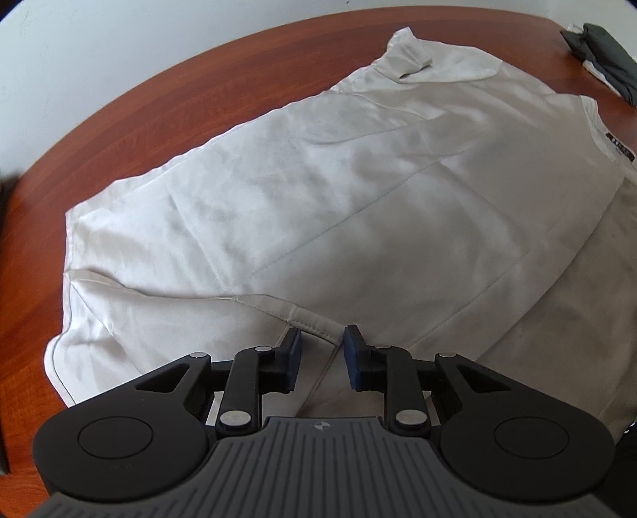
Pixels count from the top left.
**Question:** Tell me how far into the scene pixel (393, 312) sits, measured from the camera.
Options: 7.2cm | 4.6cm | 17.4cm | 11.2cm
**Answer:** 17.4cm

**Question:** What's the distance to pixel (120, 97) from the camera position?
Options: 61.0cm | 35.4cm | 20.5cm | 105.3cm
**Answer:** 35.4cm

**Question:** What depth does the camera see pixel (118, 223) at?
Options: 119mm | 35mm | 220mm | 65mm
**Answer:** 220mm

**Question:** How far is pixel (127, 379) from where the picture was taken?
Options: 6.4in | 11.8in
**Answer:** 6.4in

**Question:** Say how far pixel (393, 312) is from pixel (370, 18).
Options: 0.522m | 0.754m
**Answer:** 0.522m

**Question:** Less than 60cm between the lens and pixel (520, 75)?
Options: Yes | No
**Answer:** Yes

